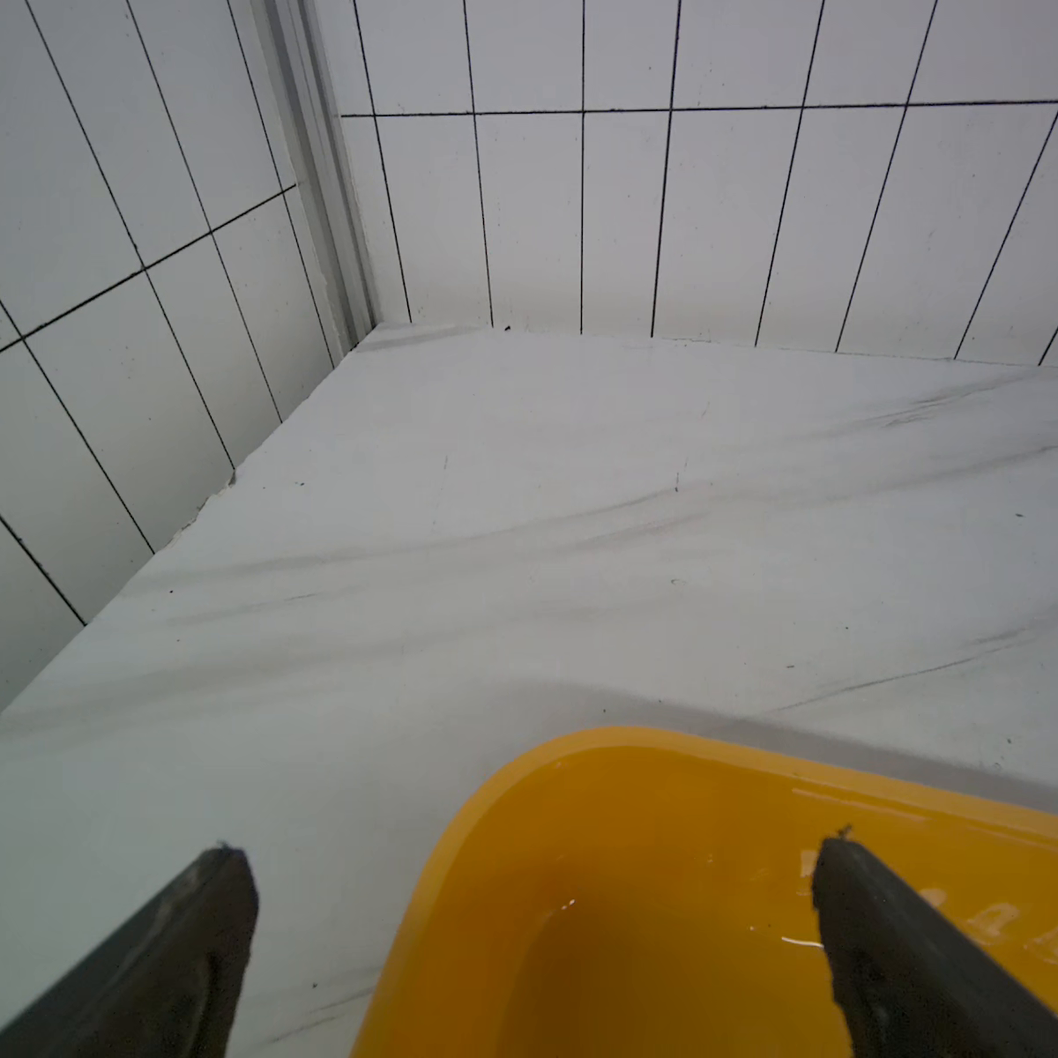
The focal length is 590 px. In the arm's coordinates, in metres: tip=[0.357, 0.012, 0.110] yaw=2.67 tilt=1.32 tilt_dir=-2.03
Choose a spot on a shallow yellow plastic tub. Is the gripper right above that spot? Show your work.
Shallow yellow plastic tub: pixel (612, 916)
Going straight down, the gripper lands at: (507, 1009)
Gap right in the image ≈ 0.030 m
Gap up in the image ≈ 0.020 m
Image right, in the arm's axes = (cos(yaw), sin(yaw)) = (cos(2.67), sin(2.67)) = (-0.891, 0.454)
Image up, in the arm's axes = (-sin(yaw), cos(yaw)) = (-0.454, -0.891)
Move = gap right × image right + gap up × image up = 0.030 × (-0.891, 0.454) + 0.020 × (-0.454, -0.891) = (-0.036, -0.004) m
Goal = tip + move = (0.357, 0.012) + (-0.036, -0.004) = (0.321, 0.008) m
Length of the move = √((-0.036)² + (-0.004)²) = 0.036 m
Lined up (within 0.02 m)? 0.036 ≥ 0.02, so no
